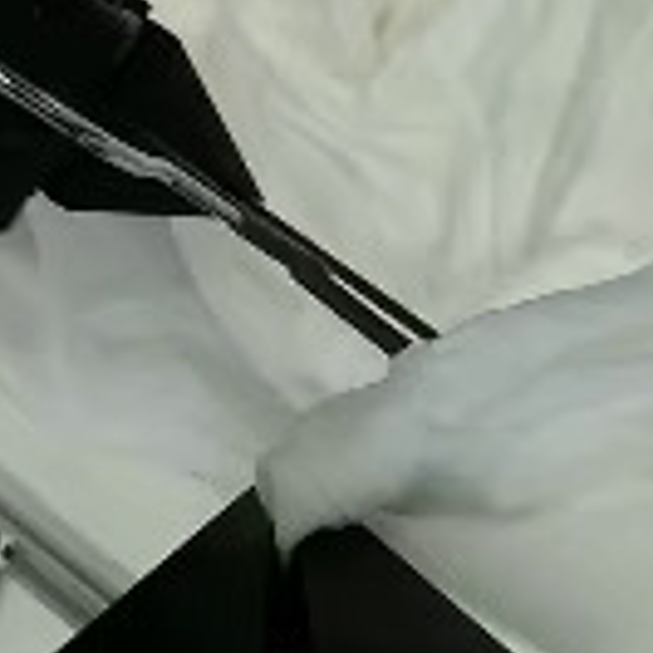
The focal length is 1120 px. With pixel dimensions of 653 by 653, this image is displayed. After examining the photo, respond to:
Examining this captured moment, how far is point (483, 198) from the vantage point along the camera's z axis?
43.5 cm

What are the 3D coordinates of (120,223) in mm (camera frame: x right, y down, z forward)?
(-96, -48, 522)

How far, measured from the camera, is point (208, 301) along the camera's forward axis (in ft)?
1.620

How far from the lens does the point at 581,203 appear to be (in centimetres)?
41.8

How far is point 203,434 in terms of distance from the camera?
512 mm

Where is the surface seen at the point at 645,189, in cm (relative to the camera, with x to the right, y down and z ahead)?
(11.3, -4.9, 40.8)

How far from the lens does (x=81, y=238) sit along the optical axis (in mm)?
534

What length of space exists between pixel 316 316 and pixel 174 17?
14.7 cm

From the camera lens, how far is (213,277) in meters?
0.484

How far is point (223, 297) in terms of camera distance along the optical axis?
0.482 m

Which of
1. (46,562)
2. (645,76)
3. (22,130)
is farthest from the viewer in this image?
(46,562)

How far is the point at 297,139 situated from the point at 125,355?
134mm

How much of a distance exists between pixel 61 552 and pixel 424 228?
0.253 meters

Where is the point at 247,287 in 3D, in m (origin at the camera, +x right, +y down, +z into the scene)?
(-0.033, -0.016, 0.473)

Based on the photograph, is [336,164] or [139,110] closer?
[139,110]

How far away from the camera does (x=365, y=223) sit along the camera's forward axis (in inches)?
18.10

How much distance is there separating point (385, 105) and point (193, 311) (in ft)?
0.419

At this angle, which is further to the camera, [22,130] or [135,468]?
[135,468]

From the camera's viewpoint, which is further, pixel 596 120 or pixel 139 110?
pixel 596 120

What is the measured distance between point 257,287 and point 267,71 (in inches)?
3.54

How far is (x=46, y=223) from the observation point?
542 mm

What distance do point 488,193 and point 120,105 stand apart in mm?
200

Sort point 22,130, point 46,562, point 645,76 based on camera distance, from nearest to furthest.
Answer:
1. point 22,130
2. point 645,76
3. point 46,562
